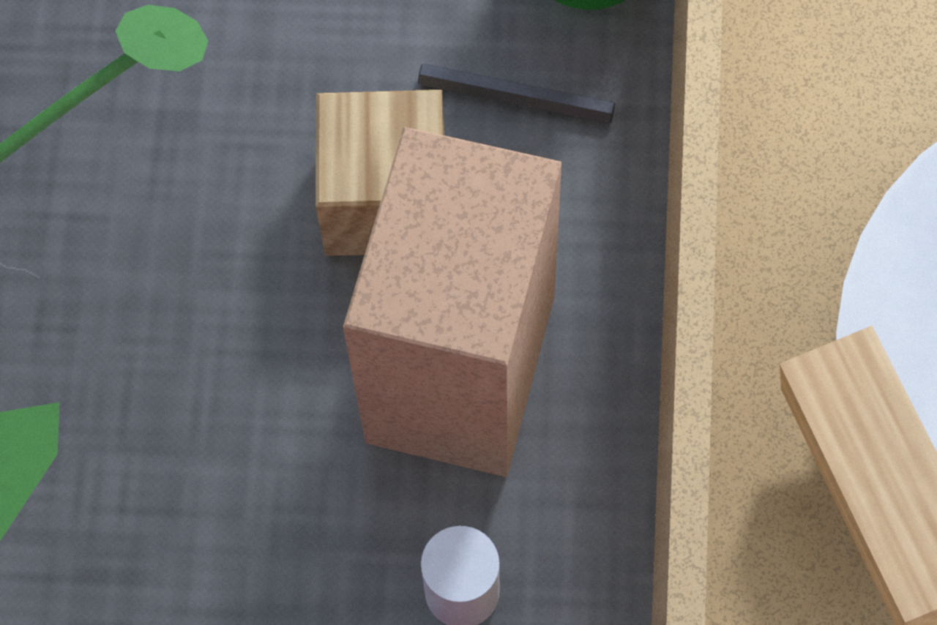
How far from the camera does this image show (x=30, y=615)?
0.647 m

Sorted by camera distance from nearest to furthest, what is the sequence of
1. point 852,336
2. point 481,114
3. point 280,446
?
1. point 852,336
2. point 280,446
3. point 481,114

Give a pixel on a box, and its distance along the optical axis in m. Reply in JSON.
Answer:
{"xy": [454, 299], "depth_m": 0.577}

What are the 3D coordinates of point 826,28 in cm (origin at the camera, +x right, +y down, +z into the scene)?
(12.1, -9.6, 71.6)

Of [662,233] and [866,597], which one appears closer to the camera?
[866,597]

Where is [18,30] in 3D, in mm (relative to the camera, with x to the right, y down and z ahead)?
(-154, -96, 725)

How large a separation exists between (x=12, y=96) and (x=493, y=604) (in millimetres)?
241

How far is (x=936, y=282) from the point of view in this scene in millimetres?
669

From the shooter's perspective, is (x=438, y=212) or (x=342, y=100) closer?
(x=438, y=212)

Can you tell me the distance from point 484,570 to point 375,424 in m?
0.060

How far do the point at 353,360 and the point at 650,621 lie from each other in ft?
0.417

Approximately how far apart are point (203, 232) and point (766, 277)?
18.4cm

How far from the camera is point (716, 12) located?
0.637 metres

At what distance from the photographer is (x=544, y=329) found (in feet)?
2.214

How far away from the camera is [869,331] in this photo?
2.050ft

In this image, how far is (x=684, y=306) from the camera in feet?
1.972

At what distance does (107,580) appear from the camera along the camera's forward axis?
65.1cm

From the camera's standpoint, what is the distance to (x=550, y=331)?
679 mm
